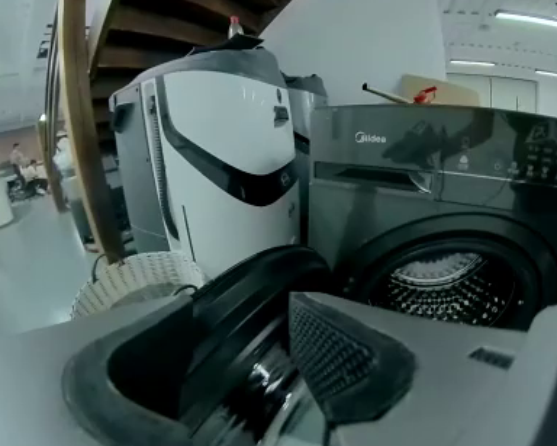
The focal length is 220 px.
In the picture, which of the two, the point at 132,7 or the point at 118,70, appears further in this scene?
the point at 118,70

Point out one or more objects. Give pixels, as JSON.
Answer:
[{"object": "steel drum", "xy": [438, 289]}, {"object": "washing machine door", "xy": [244, 308]}]

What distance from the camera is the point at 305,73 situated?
1.474 m

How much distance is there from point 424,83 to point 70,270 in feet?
9.298

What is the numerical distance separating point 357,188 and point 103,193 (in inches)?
55.48

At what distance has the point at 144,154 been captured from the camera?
0.632m

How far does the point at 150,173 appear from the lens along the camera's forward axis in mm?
650

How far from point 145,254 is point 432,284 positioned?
1.096m

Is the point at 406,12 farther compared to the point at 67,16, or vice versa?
the point at 406,12

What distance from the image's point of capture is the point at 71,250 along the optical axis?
54.00 inches

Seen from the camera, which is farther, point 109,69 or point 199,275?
point 109,69

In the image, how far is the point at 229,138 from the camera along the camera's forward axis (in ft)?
1.875

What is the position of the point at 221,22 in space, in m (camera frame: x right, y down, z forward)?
(-0.365, -1.436, 1.144)

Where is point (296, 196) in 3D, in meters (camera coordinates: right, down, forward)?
(0.078, -0.110, 0.932)

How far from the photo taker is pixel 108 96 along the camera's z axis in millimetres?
1038

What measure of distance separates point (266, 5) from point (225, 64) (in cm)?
138.8

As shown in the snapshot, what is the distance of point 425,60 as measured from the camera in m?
1.165

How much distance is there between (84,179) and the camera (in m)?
0.964
